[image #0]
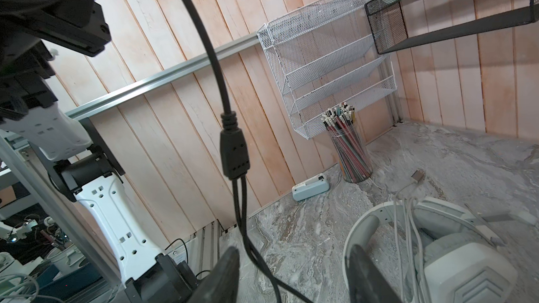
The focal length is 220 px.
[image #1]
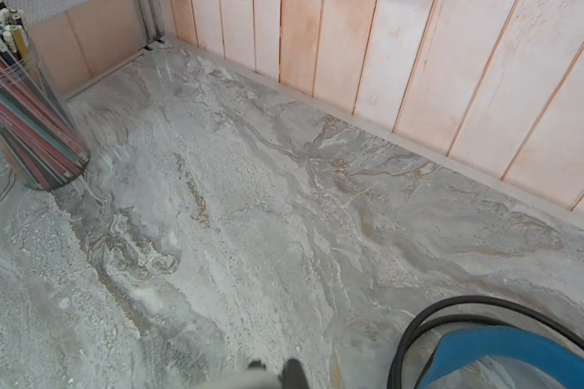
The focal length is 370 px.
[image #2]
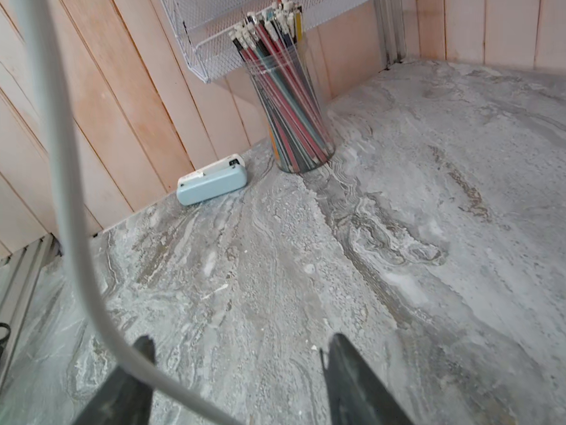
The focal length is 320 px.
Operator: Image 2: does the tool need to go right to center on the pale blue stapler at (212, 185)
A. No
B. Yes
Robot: A. No
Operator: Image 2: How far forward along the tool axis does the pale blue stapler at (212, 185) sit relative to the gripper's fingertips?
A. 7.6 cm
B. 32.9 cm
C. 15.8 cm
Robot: B. 32.9 cm
